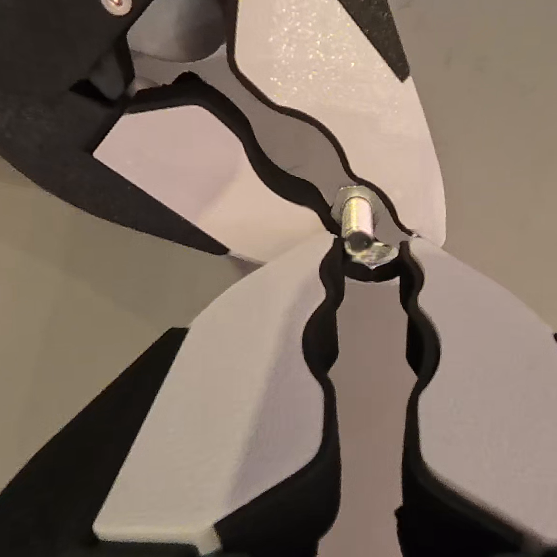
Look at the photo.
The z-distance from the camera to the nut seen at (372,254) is 13.2cm.
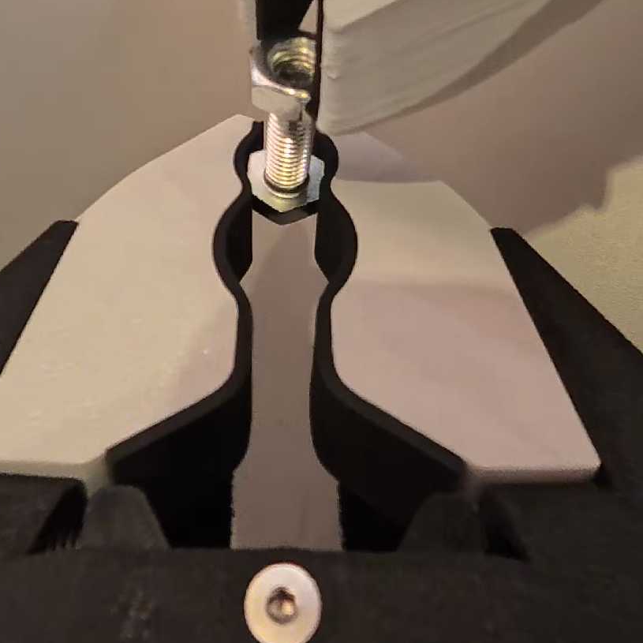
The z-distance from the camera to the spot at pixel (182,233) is 9.2cm.
